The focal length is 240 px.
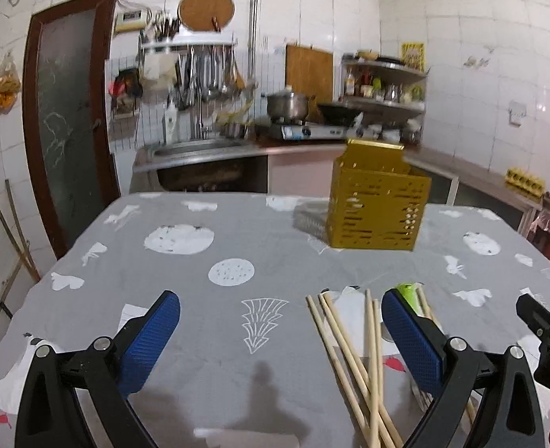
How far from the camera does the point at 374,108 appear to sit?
1880mm

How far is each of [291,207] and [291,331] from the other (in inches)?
11.75

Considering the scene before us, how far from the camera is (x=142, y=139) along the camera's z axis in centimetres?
129.6

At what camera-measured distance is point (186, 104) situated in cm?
128.1

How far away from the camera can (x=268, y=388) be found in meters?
0.179

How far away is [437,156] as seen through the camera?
4.448ft

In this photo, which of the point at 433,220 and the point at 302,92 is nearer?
the point at 433,220

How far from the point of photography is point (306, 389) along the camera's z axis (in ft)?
0.584

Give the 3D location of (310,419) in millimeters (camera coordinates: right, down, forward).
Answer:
(28, 158, 151)

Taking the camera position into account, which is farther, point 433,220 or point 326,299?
point 433,220

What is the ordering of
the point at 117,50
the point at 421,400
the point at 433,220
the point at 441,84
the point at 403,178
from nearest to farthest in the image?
1. the point at 421,400
2. the point at 403,178
3. the point at 433,220
4. the point at 117,50
5. the point at 441,84

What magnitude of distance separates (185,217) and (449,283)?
1.551ft

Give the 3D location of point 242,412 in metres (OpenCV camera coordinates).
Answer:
(-0.027, 0.154, 0.156)

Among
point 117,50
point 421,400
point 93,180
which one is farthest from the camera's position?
point 93,180

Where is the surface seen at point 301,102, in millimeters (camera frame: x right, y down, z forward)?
(147, -690, 1273)

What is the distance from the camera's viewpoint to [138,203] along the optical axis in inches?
19.45

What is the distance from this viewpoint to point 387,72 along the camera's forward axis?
1.611 meters

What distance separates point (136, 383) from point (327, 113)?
1.668 m

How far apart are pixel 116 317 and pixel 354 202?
1.161 feet

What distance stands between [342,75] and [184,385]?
2198 mm

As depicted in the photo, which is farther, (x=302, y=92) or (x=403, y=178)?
(x=302, y=92)

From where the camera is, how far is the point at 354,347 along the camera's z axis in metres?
0.219

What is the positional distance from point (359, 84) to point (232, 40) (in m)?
1.091
